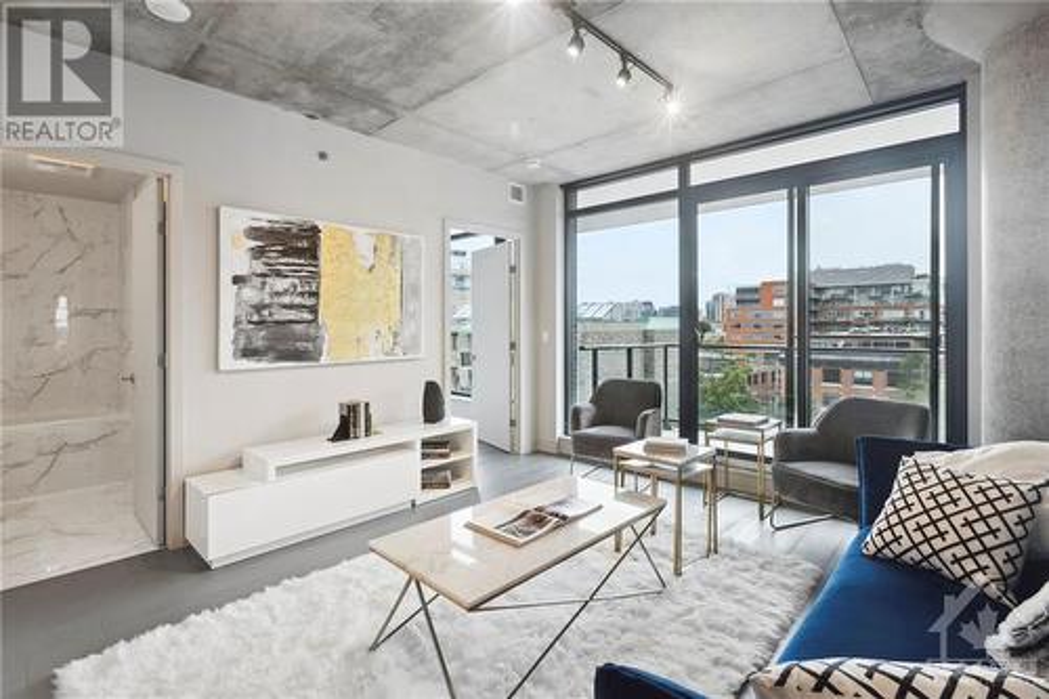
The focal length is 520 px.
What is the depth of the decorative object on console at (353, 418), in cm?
353.5
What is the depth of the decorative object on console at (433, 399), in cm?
403.5
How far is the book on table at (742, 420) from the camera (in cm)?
363.2
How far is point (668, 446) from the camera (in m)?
2.932
